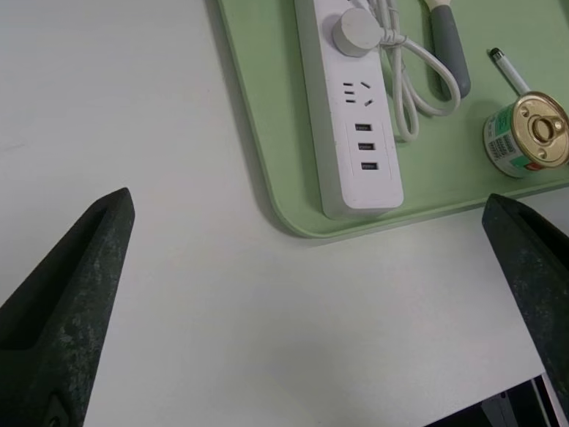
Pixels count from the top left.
So how far away from us is the can seen at (x=526, y=135) in this picture?
37.8 cm from the camera.

So how far away from us is the power strip seen at (x=348, y=85) in this picture?
33.0 cm from the camera.

So how far away from us is pixel (x=428, y=15) in this picture?
41.9 cm from the camera.

So how far away from us is pixel (x=403, y=425) in this picture?
32.1 cm from the camera.

So how far away from us is pixel (x=225, y=382) in this picture?
28.4 cm from the camera.

So how far away from us is pixel (x=558, y=213) in this picture?
42.4 cm from the camera.

Between the power strip seen at (x=348, y=85) and the can seen at (x=526, y=135), what's the distance?
About 15.7 cm apart.

